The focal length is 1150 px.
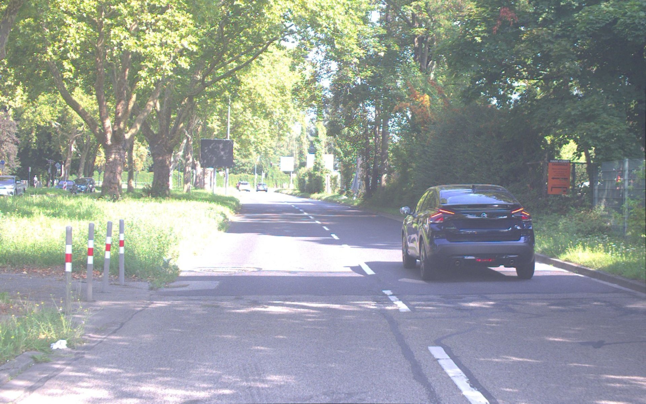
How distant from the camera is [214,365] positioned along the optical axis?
31.8 ft

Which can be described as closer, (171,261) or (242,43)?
(171,261)

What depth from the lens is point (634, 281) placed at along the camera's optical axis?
16954 mm

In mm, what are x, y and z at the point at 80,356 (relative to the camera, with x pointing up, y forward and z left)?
(-1391, 10201, 2124)

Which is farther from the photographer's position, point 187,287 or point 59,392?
point 187,287

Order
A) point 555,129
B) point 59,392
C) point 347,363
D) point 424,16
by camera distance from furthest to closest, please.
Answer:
point 424,16 → point 555,129 → point 347,363 → point 59,392

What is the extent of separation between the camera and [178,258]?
2045 centimetres

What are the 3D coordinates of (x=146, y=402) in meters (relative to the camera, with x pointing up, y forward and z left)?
(-1.42, 8.04, 1.21)

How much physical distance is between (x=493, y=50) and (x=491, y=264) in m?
13.3

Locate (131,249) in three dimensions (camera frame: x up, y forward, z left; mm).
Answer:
(-772, 17413, 2856)

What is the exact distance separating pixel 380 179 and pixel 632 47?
40019 mm

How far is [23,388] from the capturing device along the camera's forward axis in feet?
28.1

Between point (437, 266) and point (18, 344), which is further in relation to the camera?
point (437, 266)

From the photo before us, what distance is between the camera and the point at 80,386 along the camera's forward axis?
28.2ft

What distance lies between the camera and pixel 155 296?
51.8 feet

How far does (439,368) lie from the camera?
955 centimetres

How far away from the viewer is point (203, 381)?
345 inches

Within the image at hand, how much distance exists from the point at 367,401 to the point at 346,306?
20.4 ft

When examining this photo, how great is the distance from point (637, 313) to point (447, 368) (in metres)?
4.75

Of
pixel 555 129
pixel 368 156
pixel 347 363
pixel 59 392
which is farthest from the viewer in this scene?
pixel 368 156

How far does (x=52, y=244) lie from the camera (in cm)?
1973

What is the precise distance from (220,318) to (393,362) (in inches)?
142

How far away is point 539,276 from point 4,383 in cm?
1082
